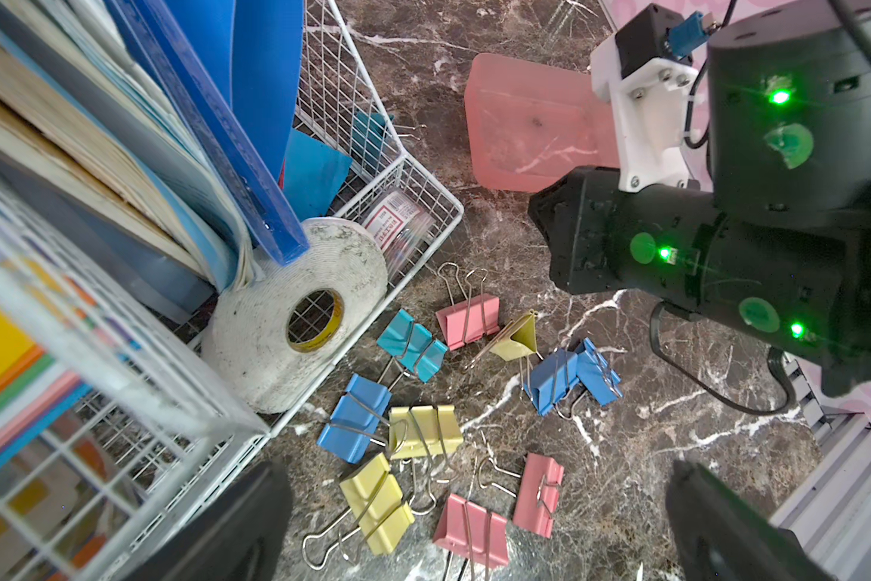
With y growing downward, would a filter keeping objects whose y is smaller than the y of the pink clip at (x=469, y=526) keep the tape roll? yes
If the picture were flipped upside down, would the pink clip be below the tape roll? no
Which object has less sideways clearance from the picture's right border, the pink clip or the tape roll? the pink clip
Seen from the camera, does reaching the pink clip from its right put the hand between the tape roll and the pink clip? no
